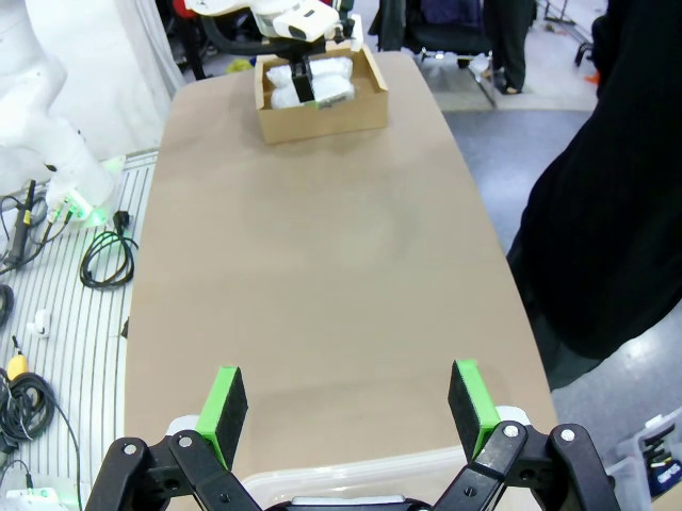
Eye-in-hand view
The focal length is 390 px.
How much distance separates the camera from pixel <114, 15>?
In this image, the depth of pixel <114, 15> is roughly 125.2 centimetres.
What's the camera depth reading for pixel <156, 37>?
The depth of pixel <156, 37> is 170.4 centimetres.
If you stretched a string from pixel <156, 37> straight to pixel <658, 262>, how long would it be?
A string stretched from pixel <156, 37> to pixel <658, 262> would measure 230.5 centimetres.
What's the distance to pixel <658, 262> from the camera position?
In camera coordinates, pixel <658, 262> has a depth of 41.1 centimetres.
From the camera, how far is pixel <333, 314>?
In camera coordinates, pixel <333, 314> has a depth of 54.0 centimetres.
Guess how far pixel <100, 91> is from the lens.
The distance from the camera to pixel <100, 91> is 154.5 centimetres.
